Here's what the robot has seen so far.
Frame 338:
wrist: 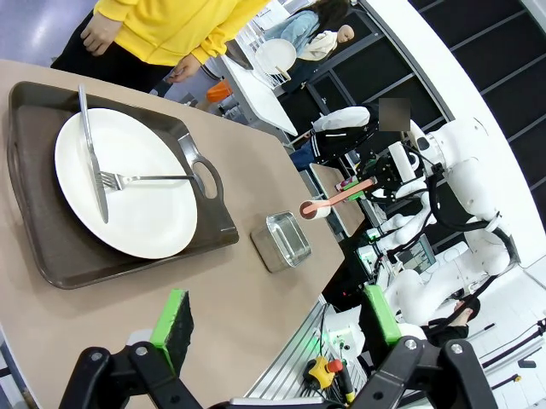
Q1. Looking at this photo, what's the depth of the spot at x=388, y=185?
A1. The z-distance from the camera to the spot at x=388, y=185 is 64 cm.

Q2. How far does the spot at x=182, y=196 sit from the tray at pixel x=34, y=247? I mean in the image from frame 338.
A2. The real-world distance between the tray at pixel x=34, y=247 and the spot at x=182, y=196 is approximately 27 cm.

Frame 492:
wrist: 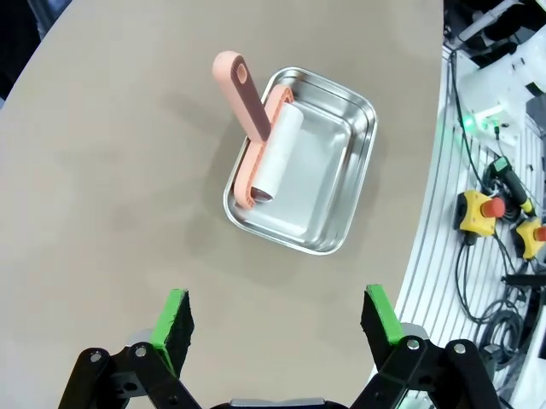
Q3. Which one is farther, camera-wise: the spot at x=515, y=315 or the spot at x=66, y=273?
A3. As for the spot at x=515, y=315 and the spot at x=66, y=273, the farther away is the spot at x=515, y=315.

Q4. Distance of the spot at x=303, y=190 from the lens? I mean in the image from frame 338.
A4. The spot at x=303, y=190 is at a depth of 121 cm.

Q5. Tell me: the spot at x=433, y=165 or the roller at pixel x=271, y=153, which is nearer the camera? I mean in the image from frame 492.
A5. Between the roller at pixel x=271, y=153 and the spot at x=433, y=165, the nearer to the camera turns out to be the roller at pixel x=271, y=153.

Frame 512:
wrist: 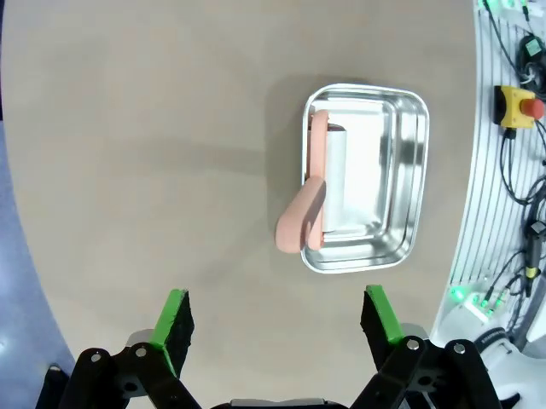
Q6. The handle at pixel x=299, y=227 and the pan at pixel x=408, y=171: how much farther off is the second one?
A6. The difference in camera distance, the pan at pixel x=408, y=171 minus the handle at pixel x=299, y=227, is 13 cm.

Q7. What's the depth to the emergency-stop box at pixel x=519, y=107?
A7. The photo places the emergency-stop box at pixel x=519, y=107 at a depth of 42 cm.

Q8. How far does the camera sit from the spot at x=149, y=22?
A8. The estimated depth of the spot at x=149, y=22 from the camera is 26 cm.

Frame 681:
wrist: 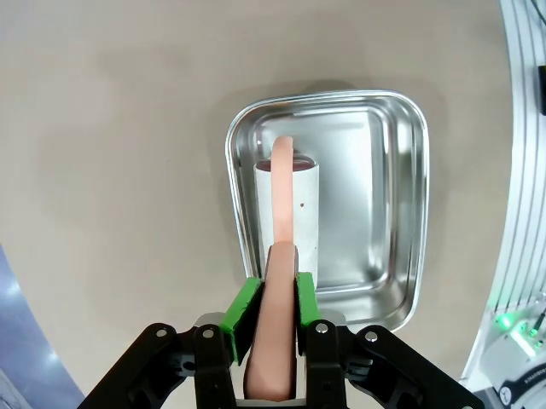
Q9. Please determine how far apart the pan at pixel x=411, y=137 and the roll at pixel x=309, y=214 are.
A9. The straight-line distance between the pan at pixel x=411, y=137 and the roll at pixel x=309, y=214 is 9 cm.

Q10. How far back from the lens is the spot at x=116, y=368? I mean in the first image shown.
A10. The distance between the lens and the spot at x=116, y=368 is 9 cm.

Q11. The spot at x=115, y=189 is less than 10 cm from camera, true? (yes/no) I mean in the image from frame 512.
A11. No.

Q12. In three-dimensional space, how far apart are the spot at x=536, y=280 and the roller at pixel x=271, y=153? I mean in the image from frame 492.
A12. The direct distance between the spot at x=536, y=280 and the roller at pixel x=271, y=153 works out to 57 cm.

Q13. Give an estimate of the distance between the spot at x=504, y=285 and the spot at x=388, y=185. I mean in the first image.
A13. Measured point to point, the spot at x=504, y=285 and the spot at x=388, y=185 are 394 cm apart.

